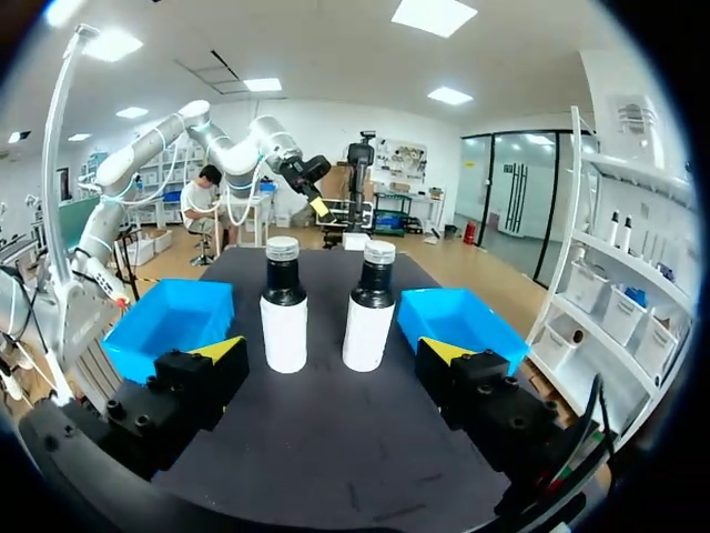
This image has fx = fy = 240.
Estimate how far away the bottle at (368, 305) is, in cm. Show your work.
Real size ≈ 5.7 cm
Endpoints: (350, 303), (393, 309)
Size in pixels = √((393 − 350)² + (309 − 303)²) = 43 px
Distance from the camera = focal length × real size ÷ size in pixels = 240 × 5.7 ÷ 43 = 31.8 cm
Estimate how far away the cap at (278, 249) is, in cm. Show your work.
Real size ≈ 3.8 cm
Endpoints: (266, 249), (298, 249)
Size in pixels = 298 − 266 = 32 px
Distance from the camera = focal length × real size ÷ size in pixels = 240 × 3.8 ÷ 32 = 28.5 cm
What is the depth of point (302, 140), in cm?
395.3
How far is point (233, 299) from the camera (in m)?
0.487
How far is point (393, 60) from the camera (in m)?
2.056
